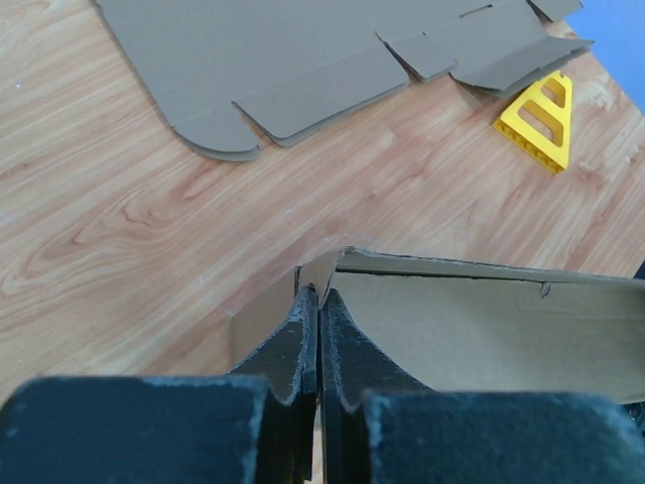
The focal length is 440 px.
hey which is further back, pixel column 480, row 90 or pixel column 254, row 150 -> Pixel column 480, row 90.
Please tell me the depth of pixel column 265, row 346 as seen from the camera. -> 9.4 cm.
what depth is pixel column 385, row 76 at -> 42.7 cm.
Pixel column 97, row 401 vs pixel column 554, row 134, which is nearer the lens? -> Pixel column 97, row 401.
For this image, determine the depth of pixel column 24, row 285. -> 29.9 cm.
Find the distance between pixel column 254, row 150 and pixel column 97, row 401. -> 34.9 cm.
